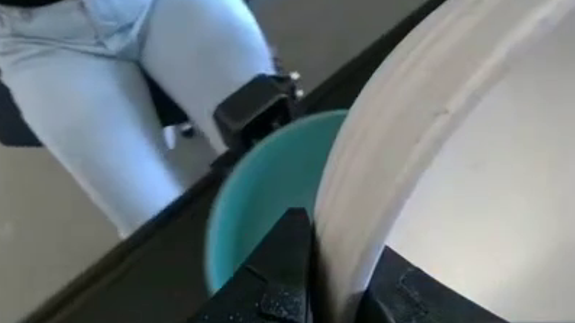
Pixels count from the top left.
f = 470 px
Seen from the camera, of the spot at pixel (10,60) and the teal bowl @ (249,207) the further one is the spot at pixel (10,60).
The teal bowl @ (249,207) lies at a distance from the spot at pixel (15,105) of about 67 centimeters.
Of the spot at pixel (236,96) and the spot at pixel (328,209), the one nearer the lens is the spot at pixel (328,209).
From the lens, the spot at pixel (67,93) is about 67 centimeters away.
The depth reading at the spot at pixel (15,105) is 76 centimeters.
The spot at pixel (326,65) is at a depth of 138 centimeters.
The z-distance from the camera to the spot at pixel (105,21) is 64 centimeters.
